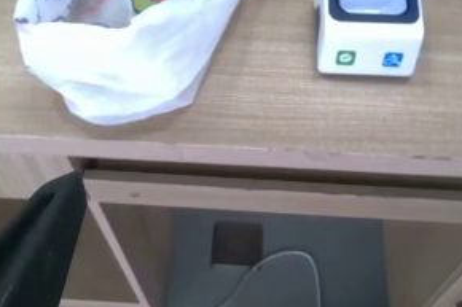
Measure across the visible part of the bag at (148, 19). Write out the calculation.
Physical size ~ 19.3 cm
Edges: (15, 19), (228, 19)
Apparent size = 228 - 15 = 213 px
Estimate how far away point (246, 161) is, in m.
0.495
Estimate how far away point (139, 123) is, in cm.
49.3
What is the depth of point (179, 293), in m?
1.168
